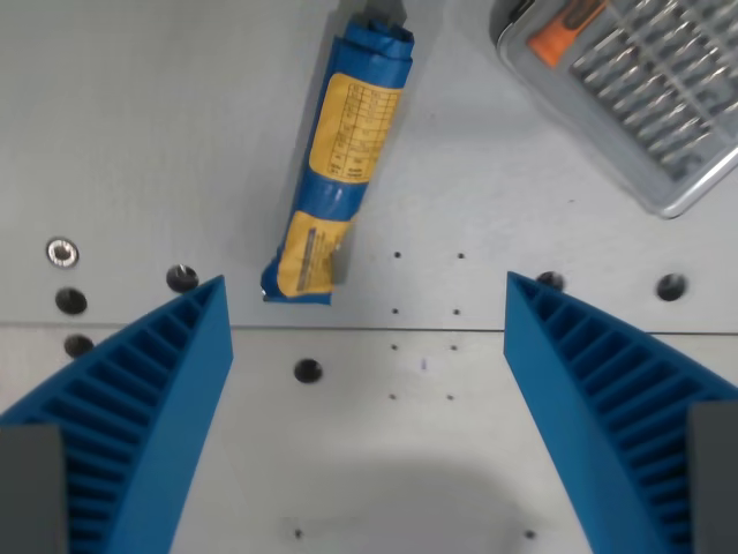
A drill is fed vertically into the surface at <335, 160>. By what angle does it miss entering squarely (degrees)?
14°

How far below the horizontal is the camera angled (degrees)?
64°

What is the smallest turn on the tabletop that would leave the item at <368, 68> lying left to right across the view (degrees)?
72°

